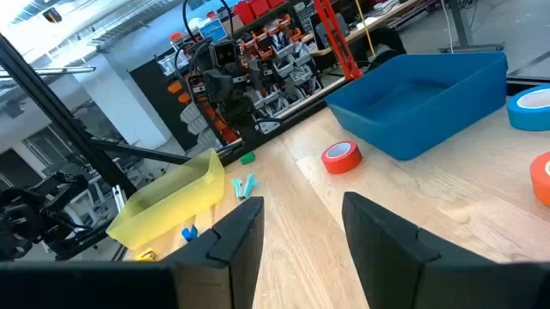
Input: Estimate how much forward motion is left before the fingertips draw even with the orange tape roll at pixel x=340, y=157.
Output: about 30.6 centimetres
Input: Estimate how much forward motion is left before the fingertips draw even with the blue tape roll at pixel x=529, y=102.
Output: about 22.8 centimetres
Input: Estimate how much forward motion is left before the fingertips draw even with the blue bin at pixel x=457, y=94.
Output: about 25.9 centimetres
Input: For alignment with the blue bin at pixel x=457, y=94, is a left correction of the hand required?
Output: no
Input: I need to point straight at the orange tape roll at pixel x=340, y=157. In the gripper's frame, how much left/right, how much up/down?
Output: 8.9 centimetres right and 9.9 centimetres down
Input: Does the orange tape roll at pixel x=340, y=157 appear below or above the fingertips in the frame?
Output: above
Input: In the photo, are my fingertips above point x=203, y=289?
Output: yes
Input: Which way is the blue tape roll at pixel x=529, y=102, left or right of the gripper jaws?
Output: right
